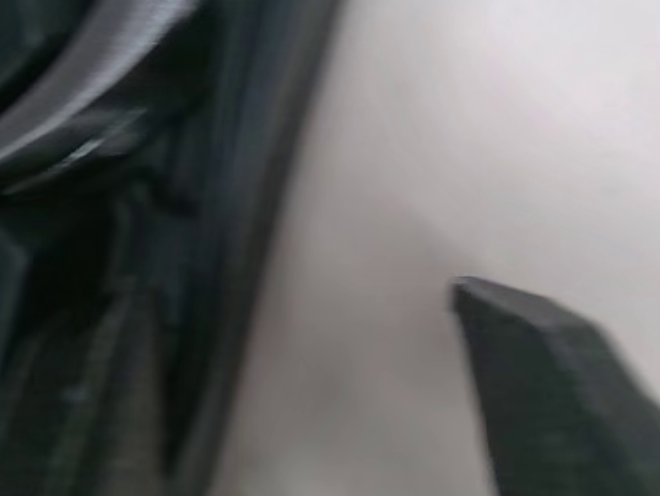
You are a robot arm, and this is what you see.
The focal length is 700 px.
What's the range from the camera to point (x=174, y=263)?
Maybe 99 millimetres.
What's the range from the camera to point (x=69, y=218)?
Maybe 94 millimetres.
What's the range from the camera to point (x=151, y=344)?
Maybe 88 millimetres.
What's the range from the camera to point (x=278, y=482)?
Maybe 111 millimetres.
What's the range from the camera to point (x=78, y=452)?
Maybe 59 millimetres.
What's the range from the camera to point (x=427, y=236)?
Maybe 106 millimetres.
